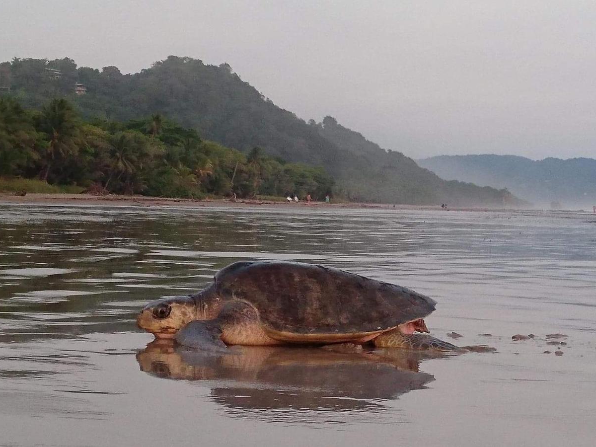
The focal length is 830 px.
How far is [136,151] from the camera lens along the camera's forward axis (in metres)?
78.0

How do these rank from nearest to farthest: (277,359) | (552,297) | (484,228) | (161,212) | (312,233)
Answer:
(277,359), (552,297), (312,233), (484,228), (161,212)

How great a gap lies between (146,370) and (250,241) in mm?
12621

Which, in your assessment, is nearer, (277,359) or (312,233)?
(277,359)

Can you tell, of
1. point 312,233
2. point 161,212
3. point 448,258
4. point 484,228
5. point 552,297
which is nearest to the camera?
point 552,297

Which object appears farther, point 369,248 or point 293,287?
point 369,248

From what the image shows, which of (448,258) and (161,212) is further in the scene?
(161,212)

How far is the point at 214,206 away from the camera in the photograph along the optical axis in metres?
63.2

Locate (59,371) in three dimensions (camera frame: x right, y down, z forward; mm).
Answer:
(-1359, 841, 4744)

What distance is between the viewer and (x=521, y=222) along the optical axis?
44673 millimetres

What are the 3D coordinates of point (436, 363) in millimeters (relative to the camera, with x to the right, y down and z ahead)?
(943, 954, 5672)

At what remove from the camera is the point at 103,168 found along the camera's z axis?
76132mm

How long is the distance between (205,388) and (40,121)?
7152 centimetres

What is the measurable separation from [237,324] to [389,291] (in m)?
1.31

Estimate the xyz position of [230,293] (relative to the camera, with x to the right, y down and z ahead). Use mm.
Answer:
(-508, 527, 6244)

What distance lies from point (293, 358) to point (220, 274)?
103 centimetres

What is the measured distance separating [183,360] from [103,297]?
2.85 m

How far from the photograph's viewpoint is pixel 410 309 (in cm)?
657

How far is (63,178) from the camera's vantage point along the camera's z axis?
73.0 m

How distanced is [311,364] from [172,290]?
337 cm

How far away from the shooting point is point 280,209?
63.3 meters

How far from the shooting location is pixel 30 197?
54412mm

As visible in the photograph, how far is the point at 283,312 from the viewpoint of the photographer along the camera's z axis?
611 centimetres
